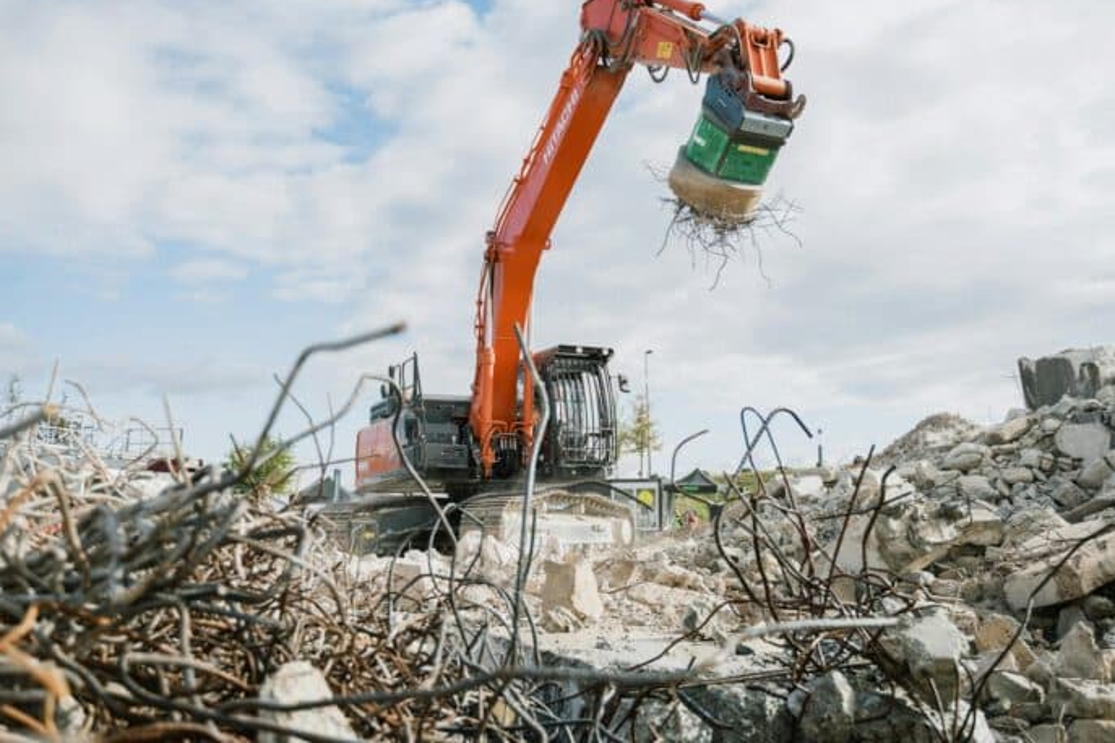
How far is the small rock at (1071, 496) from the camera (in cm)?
911.7
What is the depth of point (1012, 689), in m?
3.188
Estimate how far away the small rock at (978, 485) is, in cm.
952.3
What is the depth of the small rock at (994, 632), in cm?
439.8
